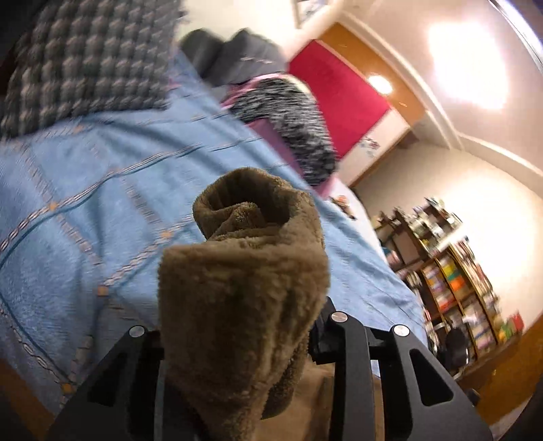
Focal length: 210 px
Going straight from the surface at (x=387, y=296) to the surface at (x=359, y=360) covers 0.86 m.
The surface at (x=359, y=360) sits 0.05 m from the camera.
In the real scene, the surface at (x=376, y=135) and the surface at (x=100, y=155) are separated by 4.34 m, point to point.
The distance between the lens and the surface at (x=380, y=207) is 4.45 m.
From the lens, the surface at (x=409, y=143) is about 4.84 m away.
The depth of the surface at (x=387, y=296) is 0.73 m.
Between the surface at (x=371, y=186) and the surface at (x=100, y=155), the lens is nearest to the surface at (x=100, y=155).
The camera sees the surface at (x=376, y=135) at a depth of 3.46 m.
